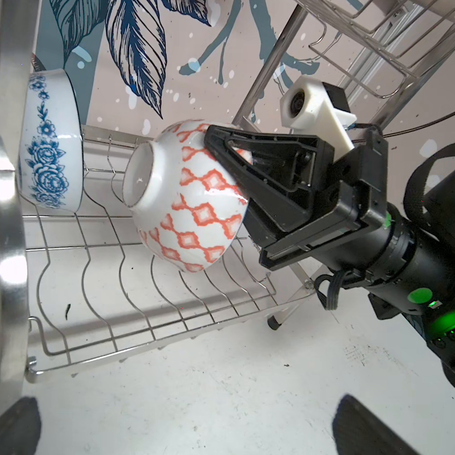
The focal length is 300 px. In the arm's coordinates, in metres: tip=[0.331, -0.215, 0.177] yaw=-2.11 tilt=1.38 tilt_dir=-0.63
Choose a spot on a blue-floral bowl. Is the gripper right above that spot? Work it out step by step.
Blue-floral bowl: pixel (46, 160)
Going straight down, the gripper lands: below the picture
Error right in the picture ≈ -0.090 m
Error up in the picture ≈ 0.170 m
Picture right, in the arm's axes = (cos(yaw), sin(yaw)) = (cos(-2.11), sin(-2.11)) = (-0.513, -0.858)
Picture up, in the arm's axes = (-sin(yaw), cos(yaw)) = (0.858, -0.513)
Move = error right * picture right + error up * picture up = -0.090 * (-0.513, -0.858) + 0.170 * (0.858, -0.513) = (0.192, -0.010) m
Goal = tip + move = (0.331, -0.215) + (0.192, -0.010) = (0.523, -0.225) m
Length of the move = sqrt(0.192^2 + (-0.010)^2) = 0.192 m
Lined up (within 0.02 m)? 0.192 >= 0.02, so no
